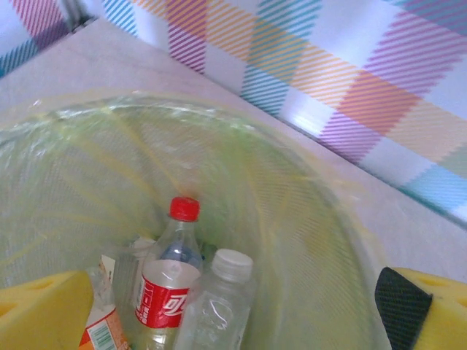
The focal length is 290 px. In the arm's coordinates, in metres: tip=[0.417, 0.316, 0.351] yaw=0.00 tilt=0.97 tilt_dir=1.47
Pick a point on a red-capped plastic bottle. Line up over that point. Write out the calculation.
Red-capped plastic bottle: at (171, 270)
Where the gripper would land: (203, 316)
Gap right in the image ≈ -0.033 m
Gap up in the image ≈ 0.043 m
Image right, in the arm's axes = (cos(yaw), sin(yaw)) = (cos(0.00), sin(0.00)) = (1.000, 0.000)
Image up, in the arm's axes = (-sin(yaw), cos(yaw)) = (0.000, 1.000)
Move = gap right * image right + gap up * image up = -0.033 * (1.000, 0.000) + 0.043 * (0.000, 1.000) = (-0.033, 0.043) m
New position = tip + move = (0.417, 0.316) + (-0.033, 0.043) = (0.384, 0.359) m
Length of the move = sqrt((-0.033)^2 + 0.043^2) = 0.054 m
Lined up before moving (within 0.02 m)? 0.054 >= 0.02, so no
